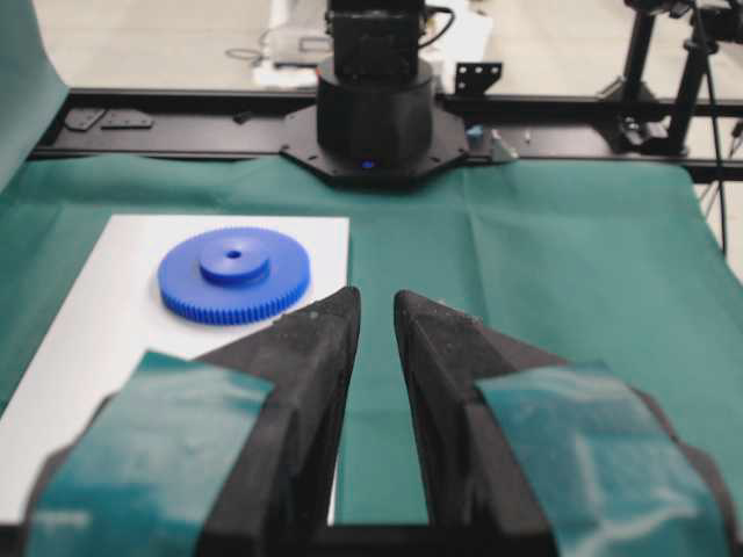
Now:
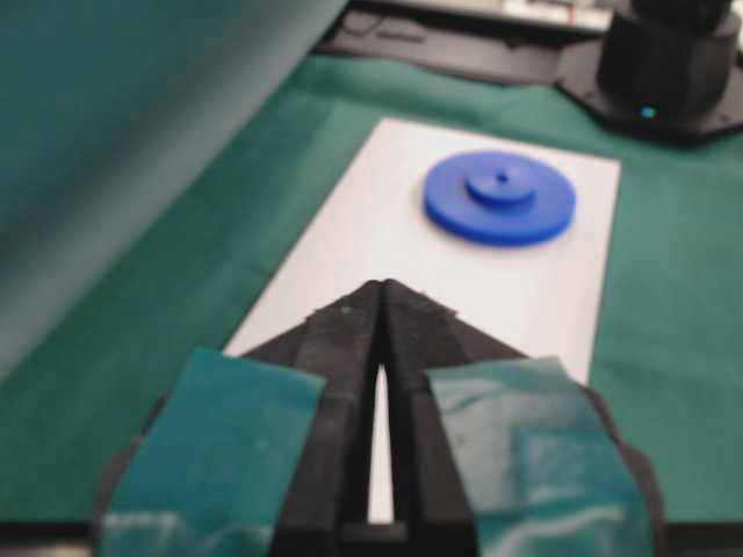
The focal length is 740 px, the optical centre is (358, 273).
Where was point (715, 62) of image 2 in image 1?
[417, 108]
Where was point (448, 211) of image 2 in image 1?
[185, 299]
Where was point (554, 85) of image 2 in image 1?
[280, 153]
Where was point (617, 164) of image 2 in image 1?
[345, 219]
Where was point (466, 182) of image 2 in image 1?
[200, 266]
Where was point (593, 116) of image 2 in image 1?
[320, 177]
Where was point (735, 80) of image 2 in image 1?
[439, 121]
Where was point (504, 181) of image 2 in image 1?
[236, 257]
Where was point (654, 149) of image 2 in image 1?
[378, 198]
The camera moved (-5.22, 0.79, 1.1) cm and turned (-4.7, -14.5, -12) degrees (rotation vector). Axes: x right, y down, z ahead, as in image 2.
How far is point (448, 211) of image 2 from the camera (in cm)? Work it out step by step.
In image 1: (185, 299)
Lens distortion: small
Corrected for the turn = (185, 299) rotated by (4.7, 14.5, 12) degrees = (379, 222)
Parallax in x = 379 - 448 = -69 px
Pixels from centre = 379 - 358 = 21 px
Depth = (focal length * move right - pixels from centre * move ahead) / parallax = (740 * (-5.22) - 21 * 1.1) / (-69) = (-3862.8 - 23.1) / (-69) = -3885.9 / (-69) = 56.3 cm
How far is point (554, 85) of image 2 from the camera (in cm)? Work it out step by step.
In image 1: (280, 153)
Lens distortion: small
Corrected for the turn = (280, 153) rotated by (4.7, 14.5, 12) degrees = (501, 94)
Parallax in x = 501 - 554 = -53 px
Pixels from centre = 501 - 358 = 143 px
Depth = (focal length * move right - pixels from centre * move ahead) / parallax = (740 * (-5.22) - 143 * 1.1) / (-53) = (-3862.8 - 157.3) / (-53) = -4020.1 / (-53) = 75.9 cm
